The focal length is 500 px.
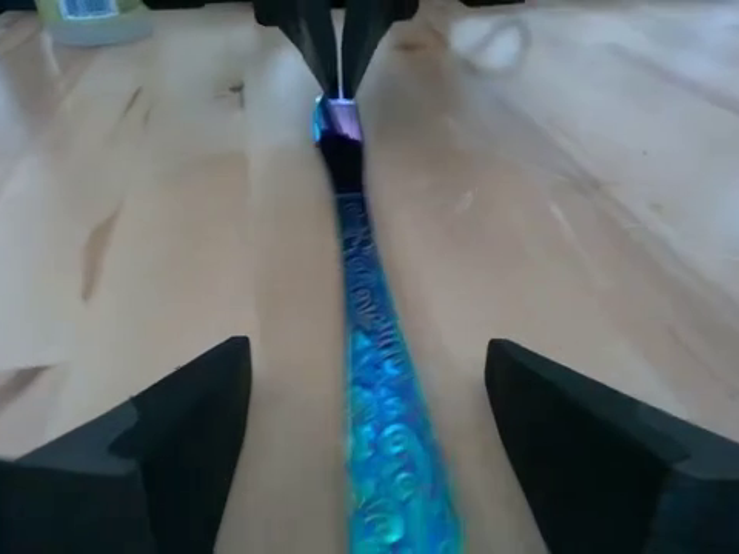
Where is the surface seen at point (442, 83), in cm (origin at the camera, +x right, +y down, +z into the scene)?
(3.7, -9.9, 26.1)

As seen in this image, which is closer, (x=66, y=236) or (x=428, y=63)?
(x=66, y=236)

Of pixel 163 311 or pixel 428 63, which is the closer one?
pixel 163 311

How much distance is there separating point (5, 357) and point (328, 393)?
80mm

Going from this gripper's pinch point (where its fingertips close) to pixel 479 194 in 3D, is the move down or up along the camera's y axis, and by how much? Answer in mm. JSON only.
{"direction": "up", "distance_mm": 47}

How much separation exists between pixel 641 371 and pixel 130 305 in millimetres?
127

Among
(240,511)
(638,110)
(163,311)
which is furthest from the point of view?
(638,110)

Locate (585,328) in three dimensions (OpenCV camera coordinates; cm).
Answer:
(5.3, 1.3, 12.7)

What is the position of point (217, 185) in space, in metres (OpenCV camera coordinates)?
(-0.055, -0.033, 0.176)

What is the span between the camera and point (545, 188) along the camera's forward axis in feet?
0.59

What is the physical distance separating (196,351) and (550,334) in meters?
0.09

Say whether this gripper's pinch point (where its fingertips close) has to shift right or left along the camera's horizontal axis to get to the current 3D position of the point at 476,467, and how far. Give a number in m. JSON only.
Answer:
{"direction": "right", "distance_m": 0.021}

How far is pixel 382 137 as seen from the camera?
0.693 feet

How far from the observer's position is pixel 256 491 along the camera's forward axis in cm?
9.6

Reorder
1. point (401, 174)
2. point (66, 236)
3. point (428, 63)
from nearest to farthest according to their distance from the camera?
point (66, 236) → point (401, 174) → point (428, 63)

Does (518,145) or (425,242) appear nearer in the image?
(425,242)

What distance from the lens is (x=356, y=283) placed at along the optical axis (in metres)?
0.13

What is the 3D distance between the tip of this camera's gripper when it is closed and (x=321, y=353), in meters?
0.02

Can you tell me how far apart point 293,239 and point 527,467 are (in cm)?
9.1

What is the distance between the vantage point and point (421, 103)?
0.24m

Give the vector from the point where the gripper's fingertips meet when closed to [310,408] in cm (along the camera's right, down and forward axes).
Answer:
(-1.4, 1.1, 0.0)

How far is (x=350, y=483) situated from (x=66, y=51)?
33.4 centimetres

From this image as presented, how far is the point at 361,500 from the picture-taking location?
0.09 metres

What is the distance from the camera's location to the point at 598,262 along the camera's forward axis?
147 millimetres

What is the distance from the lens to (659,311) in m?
0.13

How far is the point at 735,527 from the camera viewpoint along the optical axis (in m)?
0.05

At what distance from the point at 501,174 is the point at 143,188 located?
5.08 inches
